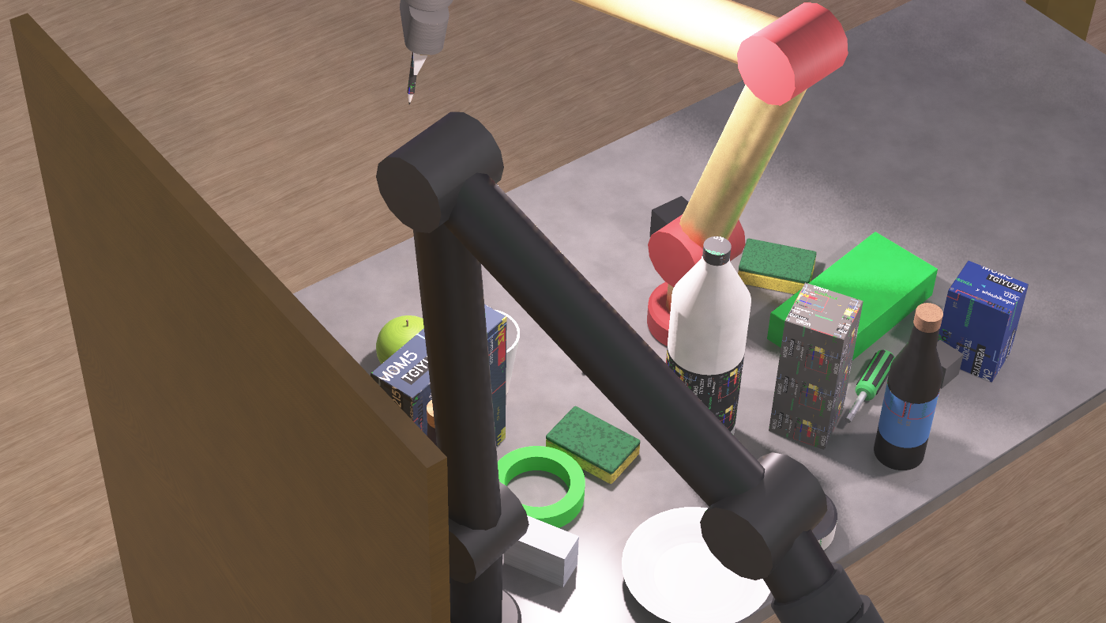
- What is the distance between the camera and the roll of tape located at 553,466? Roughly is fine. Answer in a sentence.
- Relative to the camera, the roll of tape located at 553,466 sits at a depth of 2.3 meters.
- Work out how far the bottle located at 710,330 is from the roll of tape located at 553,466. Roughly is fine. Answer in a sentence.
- The Euclidean distance from the bottle located at 710,330 to the roll of tape located at 553,466 measures 0.3 meters.
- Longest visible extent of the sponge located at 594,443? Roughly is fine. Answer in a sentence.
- Measured end to end, the sponge located at 594,443 is approximately 0.1 meters.
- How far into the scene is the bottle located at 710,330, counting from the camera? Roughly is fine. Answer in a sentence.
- From the viewpoint of this photo, the bottle located at 710,330 is 2.2 meters away.
